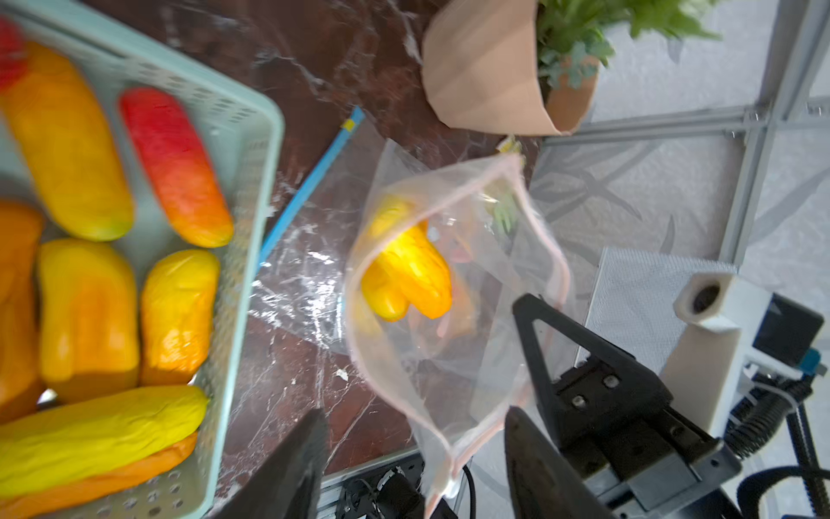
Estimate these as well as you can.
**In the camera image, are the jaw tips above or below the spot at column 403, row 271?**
below

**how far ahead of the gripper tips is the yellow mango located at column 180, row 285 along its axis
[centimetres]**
14.1 cm

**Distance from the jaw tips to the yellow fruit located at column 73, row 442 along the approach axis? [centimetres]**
5.6 cm

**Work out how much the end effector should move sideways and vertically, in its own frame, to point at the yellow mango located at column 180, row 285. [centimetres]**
19.1 cm left and 3.8 cm down

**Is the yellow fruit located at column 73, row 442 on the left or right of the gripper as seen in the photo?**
left

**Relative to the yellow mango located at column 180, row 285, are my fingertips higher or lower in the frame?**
lower

